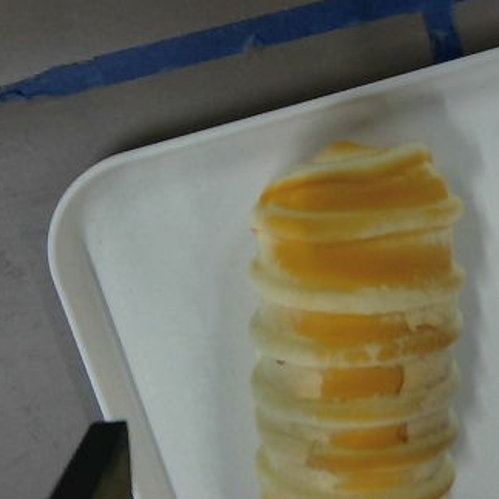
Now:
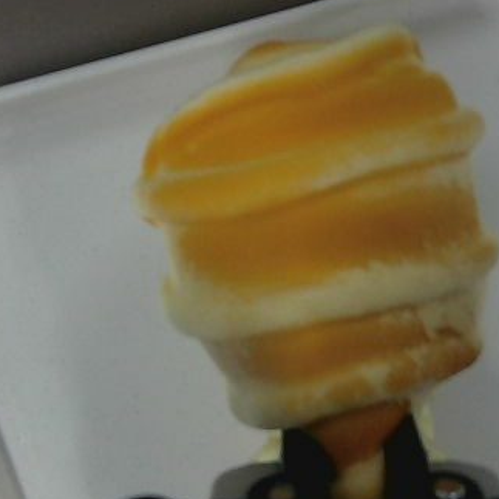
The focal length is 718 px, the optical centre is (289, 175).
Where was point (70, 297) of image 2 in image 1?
[185, 289]
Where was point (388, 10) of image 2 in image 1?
[414, 85]
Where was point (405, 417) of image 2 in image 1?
on the gripper
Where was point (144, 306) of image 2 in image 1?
[238, 296]
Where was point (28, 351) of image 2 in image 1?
[155, 327]
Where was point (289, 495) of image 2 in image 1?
on the gripper
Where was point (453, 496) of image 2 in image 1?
on the gripper
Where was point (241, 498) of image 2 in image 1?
on the gripper
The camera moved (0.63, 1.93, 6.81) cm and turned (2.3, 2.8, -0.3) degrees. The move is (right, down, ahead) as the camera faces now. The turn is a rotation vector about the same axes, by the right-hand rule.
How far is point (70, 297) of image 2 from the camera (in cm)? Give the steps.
Match in image 1: (185, 289)
Lens distortion: small
Corrected for the turn = (185, 289) rotated by (-2.3, -2.8, 0.3) degrees = (147, 319)
Shift in x = 147 − 70 = 77 px
Pixels from centre = 147 − 289 = -142 px
Depth = (focal length × move right − pixels from centre × move ahead) ÷ shift = (718 × 0.63 − (-142) × 6.81) ÷ 77 = (452.34 − (-967.02)) ÷ 77 = 1419.36 ÷ 77 = 18.4 cm
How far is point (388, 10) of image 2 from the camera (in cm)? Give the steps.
Match in image 1: (414, 85)
Lens distortion: small
Corrected for the turn = (414, 85) rotated by (-2.3, -2.8, 0.3) degrees = (378, 115)
Shift in y = 115 − 10 = 105 px
Pixels from centre = 115 − 175 = -60 px
Depth = (focal length × move down − pixels from centre × move ahead) ÷ shift = (718 × 1.93 − (-60) × 6.81) ÷ 105 = (1385.74 − (-408.6)) ÷ 105 = 1794.34 ÷ 105 = 17.1 cm
